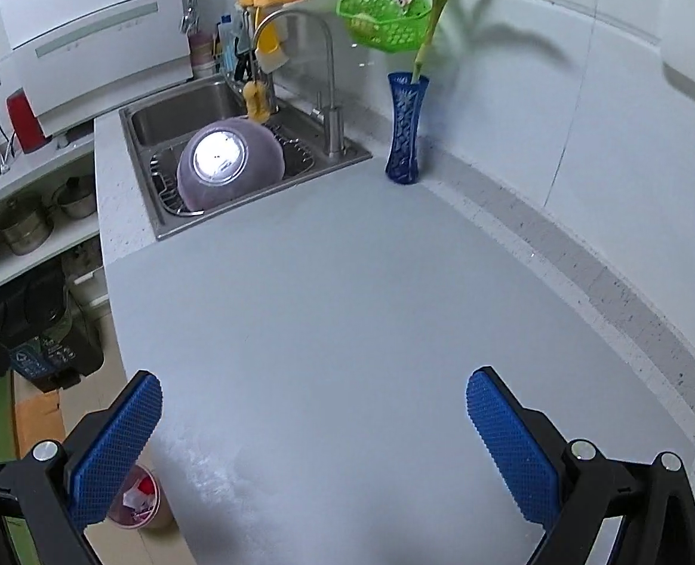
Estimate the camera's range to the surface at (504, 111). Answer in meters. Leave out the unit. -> 0.426
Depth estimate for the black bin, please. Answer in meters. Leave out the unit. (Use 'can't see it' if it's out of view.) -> 0.911
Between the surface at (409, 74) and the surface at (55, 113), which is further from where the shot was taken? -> surface at (55, 113)
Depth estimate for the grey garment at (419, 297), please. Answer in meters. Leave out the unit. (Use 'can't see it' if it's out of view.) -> can't see it
